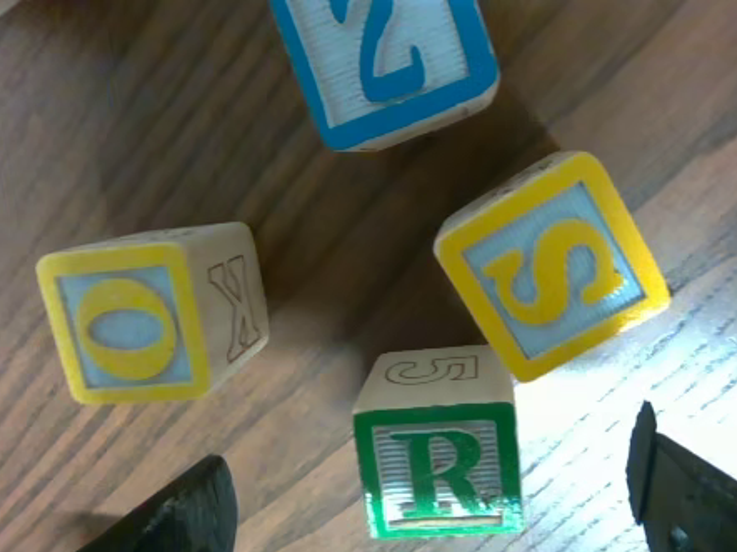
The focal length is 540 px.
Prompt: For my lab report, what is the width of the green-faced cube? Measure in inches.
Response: 1 in

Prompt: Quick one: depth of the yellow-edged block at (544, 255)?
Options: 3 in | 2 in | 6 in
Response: 3 in

